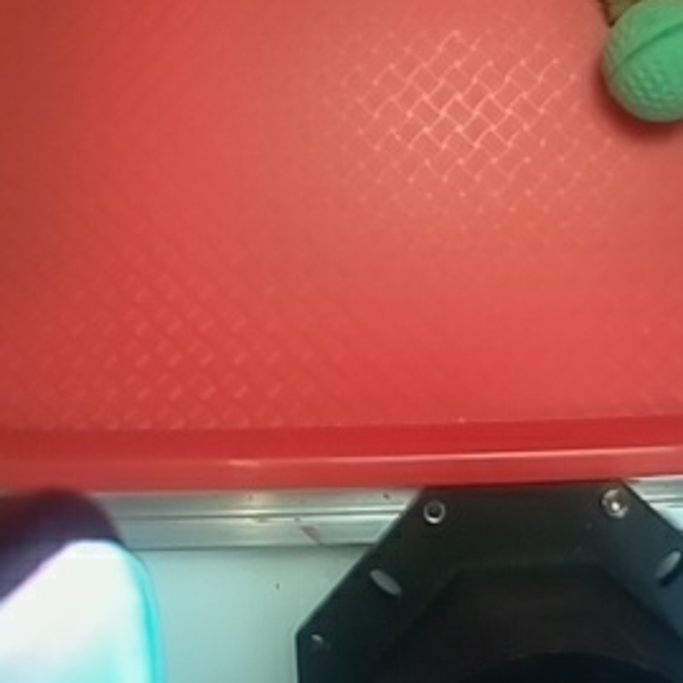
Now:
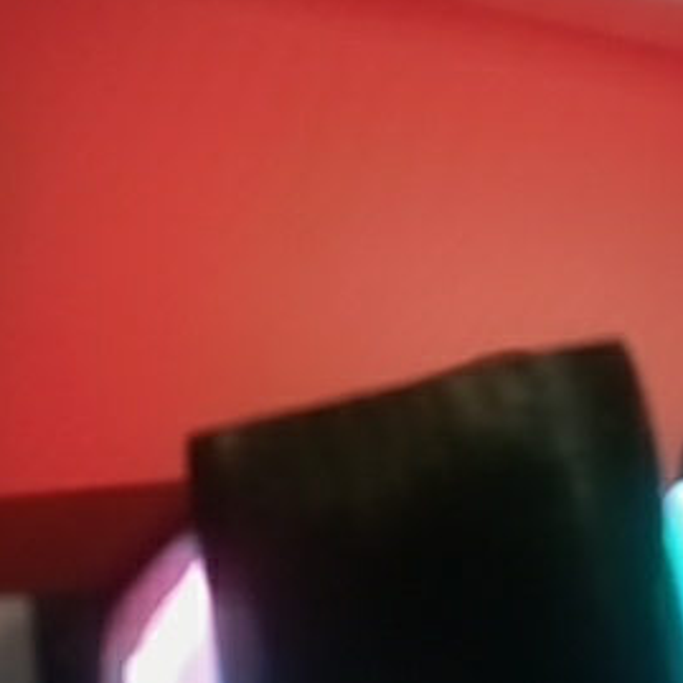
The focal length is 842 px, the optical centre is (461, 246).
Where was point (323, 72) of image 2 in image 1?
out of view
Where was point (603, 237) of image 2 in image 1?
out of view
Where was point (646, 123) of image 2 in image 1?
out of view
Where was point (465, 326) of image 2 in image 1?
out of view
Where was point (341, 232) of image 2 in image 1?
out of view
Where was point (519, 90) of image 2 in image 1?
out of view
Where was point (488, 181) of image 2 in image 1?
out of view
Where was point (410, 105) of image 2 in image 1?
out of view
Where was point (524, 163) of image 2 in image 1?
out of view
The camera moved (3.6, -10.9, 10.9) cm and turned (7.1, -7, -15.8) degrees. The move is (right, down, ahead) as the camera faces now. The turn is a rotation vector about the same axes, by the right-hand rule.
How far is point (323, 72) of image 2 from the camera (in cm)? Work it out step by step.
In image 1: out of view, so can't triangulate
Estimated depth ≈ 22.7 cm
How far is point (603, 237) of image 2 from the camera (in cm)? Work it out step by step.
In image 1: out of view, so can't triangulate
Estimated depth ≈ 21.4 cm
